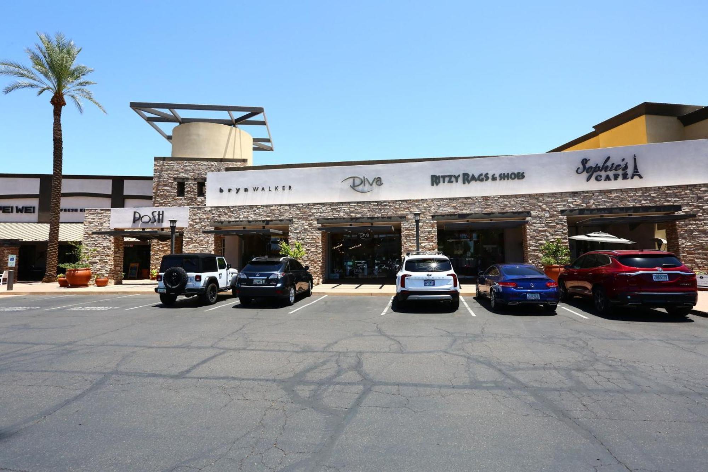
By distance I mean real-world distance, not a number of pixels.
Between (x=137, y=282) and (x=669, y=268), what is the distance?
89.9 feet

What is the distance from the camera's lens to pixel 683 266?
954 centimetres

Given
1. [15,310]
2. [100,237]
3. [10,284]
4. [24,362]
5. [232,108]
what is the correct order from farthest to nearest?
[232,108] > [100,237] > [10,284] > [15,310] > [24,362]

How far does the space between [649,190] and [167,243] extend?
29.0m

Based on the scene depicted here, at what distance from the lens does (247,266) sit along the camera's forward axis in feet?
42.5

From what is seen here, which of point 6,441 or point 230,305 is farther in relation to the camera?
point 230,305

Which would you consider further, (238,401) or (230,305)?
(230,305)

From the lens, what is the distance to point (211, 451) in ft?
10.6

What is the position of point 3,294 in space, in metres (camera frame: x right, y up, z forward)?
(-17.06, -2.83, 18.09)

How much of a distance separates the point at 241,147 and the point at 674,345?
2996cm

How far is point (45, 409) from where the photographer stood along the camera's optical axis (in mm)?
4184

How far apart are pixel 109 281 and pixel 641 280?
26.9m

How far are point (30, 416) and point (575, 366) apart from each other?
23.3ft

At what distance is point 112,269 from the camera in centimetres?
2402

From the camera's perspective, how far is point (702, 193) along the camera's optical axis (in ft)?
60.6

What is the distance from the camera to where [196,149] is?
29062mm

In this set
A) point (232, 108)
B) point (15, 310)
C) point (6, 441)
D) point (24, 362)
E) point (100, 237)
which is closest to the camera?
point (6, 441)

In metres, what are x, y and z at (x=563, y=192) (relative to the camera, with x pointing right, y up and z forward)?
(11.23, 2.33, 19.92)

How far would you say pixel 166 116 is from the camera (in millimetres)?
30000

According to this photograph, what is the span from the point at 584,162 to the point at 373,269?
13.6 m

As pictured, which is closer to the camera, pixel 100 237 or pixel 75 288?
pixel 75 288

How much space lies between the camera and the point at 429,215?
2089 centimetres

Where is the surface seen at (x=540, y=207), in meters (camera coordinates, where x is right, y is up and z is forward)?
(10.02, 1.54, 19.97)
